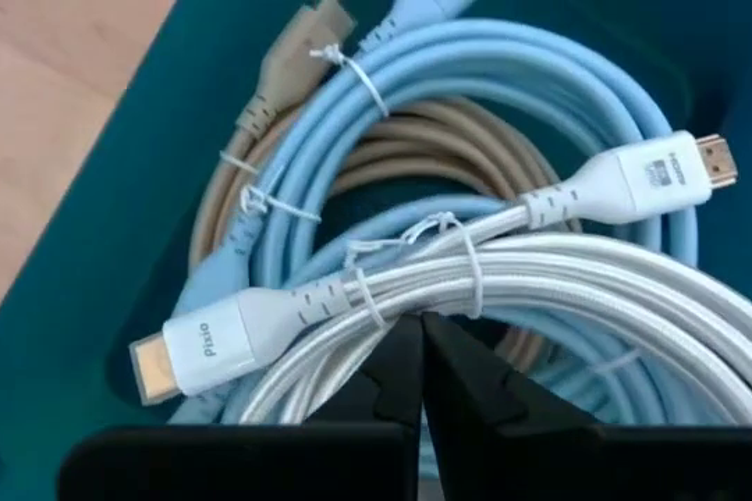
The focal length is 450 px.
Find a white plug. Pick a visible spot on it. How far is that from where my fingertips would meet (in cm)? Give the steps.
Where the fingertips would meet: pixel (417, 330), depth ≈ 10.9 cm
White plug: pixel (655, 176), depth ≈ 11.5 cm
Forward = object depth - fingertip depth = 11.5 - 10.9 = 0.6 cm
Right of the fingertips ≈ 6.2 cm
Down from the fingertips ≈ -3.8 cm
Straight-line distance = √(forward² + right² + down²) = √(0.6² + 6.2² + (-3.8)²) = 7.3 cm
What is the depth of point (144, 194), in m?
0.171
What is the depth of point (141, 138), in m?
0.170
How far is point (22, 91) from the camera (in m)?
0.167
